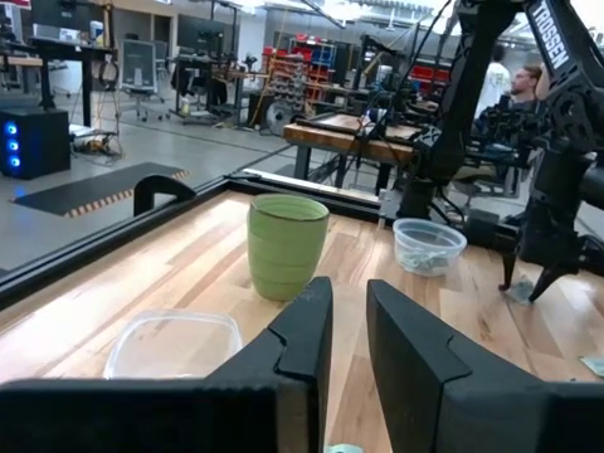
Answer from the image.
What distance separates pixel (40, 210) from the camera? A rough figure will do.
286 cm.
i need the depth for pixel (25, 122)
A rough figure will do.
326 cm.
Along the viewing direction, how far away is pixel (347, 62)? A rough figure will do.
442 cm.
Next, the distance between pixel (581, 135) and pixel (227, 86). A rough figure will do.
537 cm.
I'd like the distance from the camera to pixel (581, 135). A rough figure will do.
44 cm.
Which is the more faraway one, pixel (449, 332) or pixel (227, 86)?
Pixel (227, 86).
